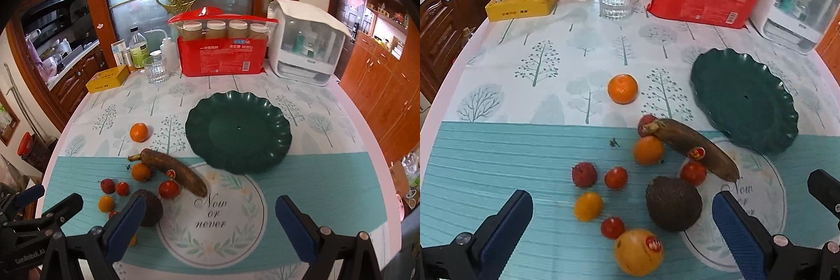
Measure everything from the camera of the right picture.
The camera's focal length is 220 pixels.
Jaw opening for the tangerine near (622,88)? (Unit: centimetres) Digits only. 5
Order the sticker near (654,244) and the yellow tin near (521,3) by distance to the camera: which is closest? sticker
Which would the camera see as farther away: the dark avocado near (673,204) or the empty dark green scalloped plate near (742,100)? empty dark green scalloped plate
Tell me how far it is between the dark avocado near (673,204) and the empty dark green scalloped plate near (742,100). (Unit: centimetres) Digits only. 26
